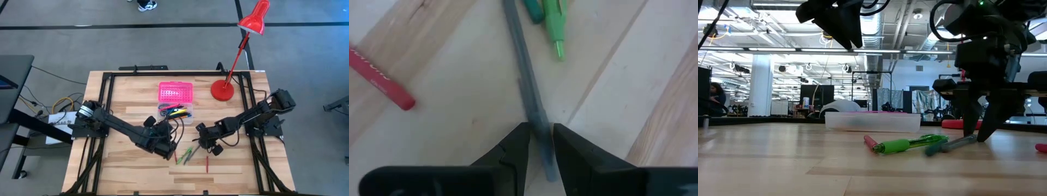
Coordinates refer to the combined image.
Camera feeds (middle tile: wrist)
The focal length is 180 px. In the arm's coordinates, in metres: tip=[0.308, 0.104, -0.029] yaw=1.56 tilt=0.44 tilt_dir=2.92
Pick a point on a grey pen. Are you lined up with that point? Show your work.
Grey pen: pixel (523, 60)
Spot straight below the gripper: (541, 129)
Gap right in the picture ≈ -0.012 m
Gap up in the picture ≈ 0.039 m
Picture right, in the arm's axes = (cos(yaw), sin(yaw)) = (cos(1.56), sin(1.56)) = (0.011, 1.000)
Picture up, in the arm's axes = (-sin(yaw), cos(yaw)) = (-1.000, 0.011)
Move = gap right × picture right + gap up × picture up = -0.012 × (0.011, 1.000) + 0.039 × (-1.000, 0.011) = (-0.039, -0.012) m
New position = tip + move = (0.308, 0.104) + (-0.039, -0.012) = (0.269, 0.092) m
Distance to move = √((-0.039)² + (-0.012)²) = 0.041 m
Lined up (within 0.02 m)? 0.041 ≥ 0.02, so no
